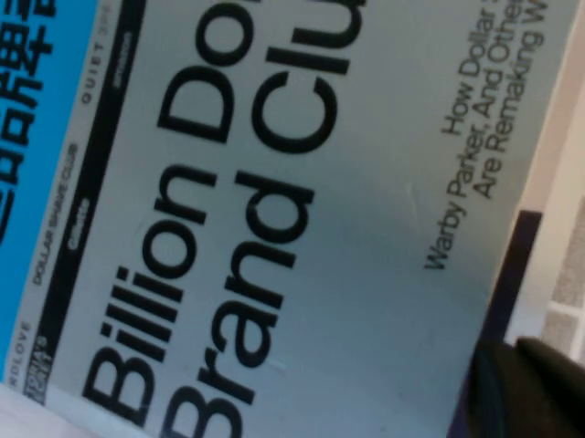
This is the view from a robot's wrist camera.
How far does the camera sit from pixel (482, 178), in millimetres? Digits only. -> 113
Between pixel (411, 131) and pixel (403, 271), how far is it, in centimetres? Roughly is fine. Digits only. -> 3
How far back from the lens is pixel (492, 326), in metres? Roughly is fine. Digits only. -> 0.16
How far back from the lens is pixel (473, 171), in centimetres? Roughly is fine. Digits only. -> 11
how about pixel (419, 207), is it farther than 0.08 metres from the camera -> yes
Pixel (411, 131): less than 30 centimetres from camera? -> yes
